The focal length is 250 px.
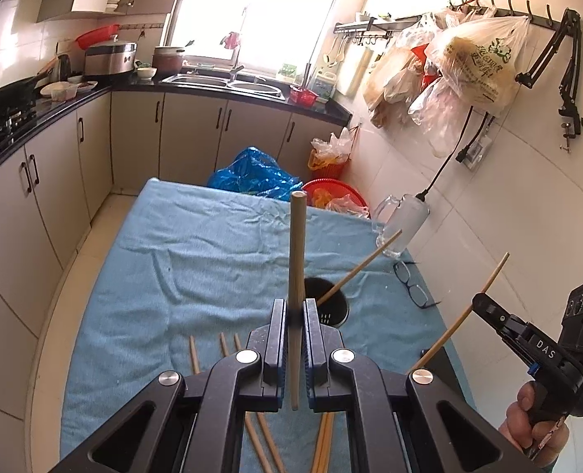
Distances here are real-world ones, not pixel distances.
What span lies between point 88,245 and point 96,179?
393 mm

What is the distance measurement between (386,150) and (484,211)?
571 mm

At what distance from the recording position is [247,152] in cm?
96.1

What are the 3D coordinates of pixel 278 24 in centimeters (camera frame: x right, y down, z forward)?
(-10.4, -157.4, 138.5)

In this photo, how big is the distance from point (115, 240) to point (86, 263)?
102.6cm

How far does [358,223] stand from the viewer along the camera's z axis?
0.690 meters

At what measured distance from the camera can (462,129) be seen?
0.600 meters

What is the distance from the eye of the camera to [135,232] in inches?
16.55

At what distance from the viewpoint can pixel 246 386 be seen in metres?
0.069

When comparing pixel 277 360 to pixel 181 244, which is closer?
pixel 277 360

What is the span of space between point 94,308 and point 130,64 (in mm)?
1499

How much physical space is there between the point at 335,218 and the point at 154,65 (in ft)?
5.217

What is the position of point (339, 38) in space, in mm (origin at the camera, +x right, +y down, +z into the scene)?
(331, -1409, 1367)

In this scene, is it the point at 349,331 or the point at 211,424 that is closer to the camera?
the point at 211,424

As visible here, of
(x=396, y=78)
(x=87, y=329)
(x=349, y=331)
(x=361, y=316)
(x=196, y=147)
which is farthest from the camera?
(x=196, y=147)

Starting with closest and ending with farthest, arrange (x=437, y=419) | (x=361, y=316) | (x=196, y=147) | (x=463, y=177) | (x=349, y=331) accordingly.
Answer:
(x=437, y=419)
(x=349, y=331)
(x=361, y=316)
(x=463, y=177)
(x=196, y=147)

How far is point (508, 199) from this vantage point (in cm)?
46.9

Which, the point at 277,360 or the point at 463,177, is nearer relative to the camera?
the point at 277,360

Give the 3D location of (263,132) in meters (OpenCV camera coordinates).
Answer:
(-0.163, -0.600, 1.377)

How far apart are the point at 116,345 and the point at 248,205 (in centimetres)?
42.0

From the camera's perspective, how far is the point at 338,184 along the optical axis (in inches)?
41.88

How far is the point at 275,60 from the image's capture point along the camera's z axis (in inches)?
62.21

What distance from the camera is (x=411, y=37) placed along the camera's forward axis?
0.615 meters
